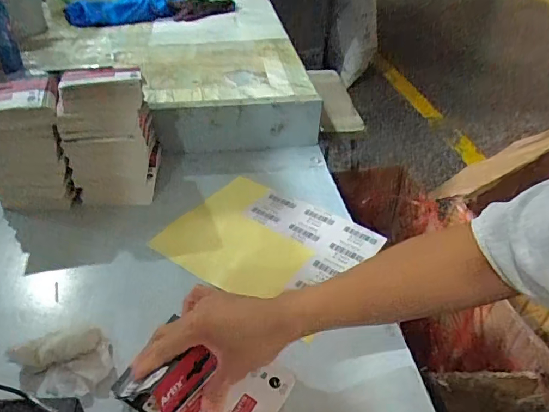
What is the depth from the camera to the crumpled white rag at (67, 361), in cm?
40.8
